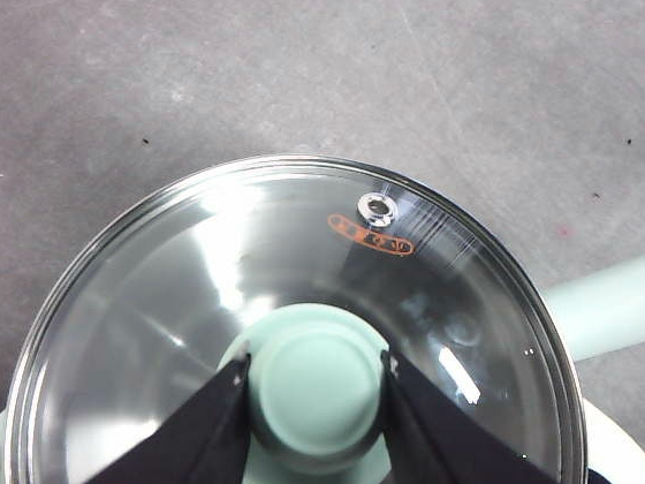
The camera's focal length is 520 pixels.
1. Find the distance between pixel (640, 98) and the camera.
377 millimetres
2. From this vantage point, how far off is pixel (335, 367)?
109 millimetres
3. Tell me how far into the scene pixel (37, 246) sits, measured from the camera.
302 millimetres
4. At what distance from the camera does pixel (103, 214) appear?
312 millimetres
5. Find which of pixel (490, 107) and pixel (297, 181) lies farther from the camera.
Pixel (490, 107)
